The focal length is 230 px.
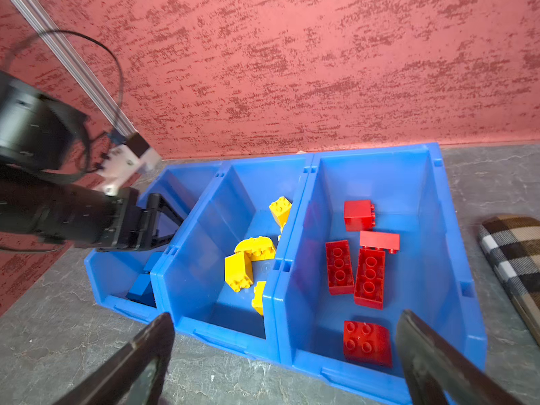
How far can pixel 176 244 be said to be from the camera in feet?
0.983

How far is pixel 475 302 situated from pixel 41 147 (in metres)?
0.364

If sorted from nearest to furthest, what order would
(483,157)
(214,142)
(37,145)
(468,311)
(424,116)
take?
(468,311) < (37,145) < (483,157) < (424,116) < (214,142)

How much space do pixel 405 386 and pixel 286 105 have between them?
46.6cm

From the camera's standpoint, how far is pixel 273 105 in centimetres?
50.7

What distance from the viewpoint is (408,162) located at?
0.275 meters

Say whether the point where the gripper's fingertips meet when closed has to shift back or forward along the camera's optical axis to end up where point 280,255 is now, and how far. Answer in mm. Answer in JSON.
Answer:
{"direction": "forward", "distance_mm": 139}

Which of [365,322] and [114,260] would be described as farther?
[114,260]

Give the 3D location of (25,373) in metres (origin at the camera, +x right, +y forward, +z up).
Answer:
(-0.393, 0.395, -0.258)

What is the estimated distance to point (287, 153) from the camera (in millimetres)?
594

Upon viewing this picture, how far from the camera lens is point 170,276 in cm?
28.1

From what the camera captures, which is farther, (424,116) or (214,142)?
(214,142)

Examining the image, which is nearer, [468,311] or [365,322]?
[468,311]

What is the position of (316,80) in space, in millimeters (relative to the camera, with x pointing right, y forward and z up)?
(91, 430, 221)

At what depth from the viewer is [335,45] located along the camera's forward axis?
0.376 metres

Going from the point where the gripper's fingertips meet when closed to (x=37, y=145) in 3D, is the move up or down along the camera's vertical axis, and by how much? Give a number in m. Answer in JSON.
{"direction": "up", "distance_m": 0.094}

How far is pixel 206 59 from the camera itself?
48.8 centimetres

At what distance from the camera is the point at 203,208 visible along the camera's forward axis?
13.06 inches

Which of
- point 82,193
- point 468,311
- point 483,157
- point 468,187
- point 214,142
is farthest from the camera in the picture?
point 214,142

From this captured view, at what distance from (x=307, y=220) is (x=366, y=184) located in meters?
0.116

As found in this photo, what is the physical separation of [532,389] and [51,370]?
1.997 feet

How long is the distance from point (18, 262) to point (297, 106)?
2.433 feet

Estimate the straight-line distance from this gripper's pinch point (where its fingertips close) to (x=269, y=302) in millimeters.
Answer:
119

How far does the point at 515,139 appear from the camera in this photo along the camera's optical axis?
37.4 cm

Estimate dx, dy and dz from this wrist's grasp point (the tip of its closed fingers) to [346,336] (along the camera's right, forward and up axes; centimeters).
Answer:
(8.0, 15.0, -8.8)

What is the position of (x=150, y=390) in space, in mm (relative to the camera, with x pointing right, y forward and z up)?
(-42, 84, -62)

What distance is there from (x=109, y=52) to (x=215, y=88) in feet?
0.955
